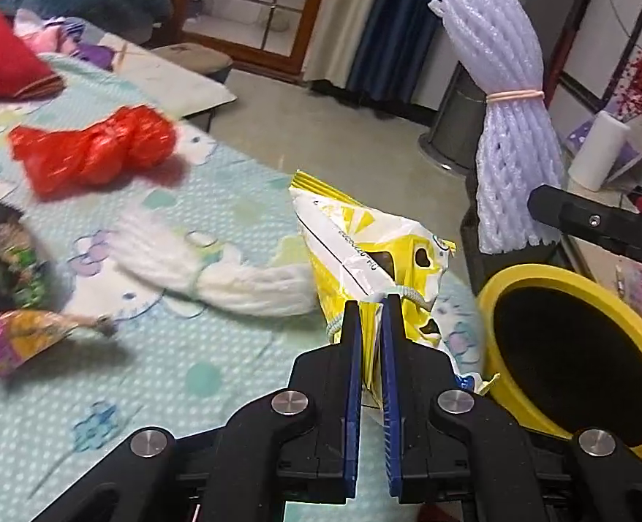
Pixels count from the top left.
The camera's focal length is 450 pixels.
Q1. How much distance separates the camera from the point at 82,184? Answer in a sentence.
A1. It's 32.3 cm away.

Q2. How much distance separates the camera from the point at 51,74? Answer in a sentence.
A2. It's 40.0 cm away.

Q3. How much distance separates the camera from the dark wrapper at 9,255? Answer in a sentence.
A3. It's 20.4 cm away.

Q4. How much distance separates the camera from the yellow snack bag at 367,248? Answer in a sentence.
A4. It's 16.1 cm away.

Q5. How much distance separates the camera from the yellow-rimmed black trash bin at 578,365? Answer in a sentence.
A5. It's 43.8 cm away.

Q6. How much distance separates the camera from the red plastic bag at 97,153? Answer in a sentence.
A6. It's 31.1 cm away.

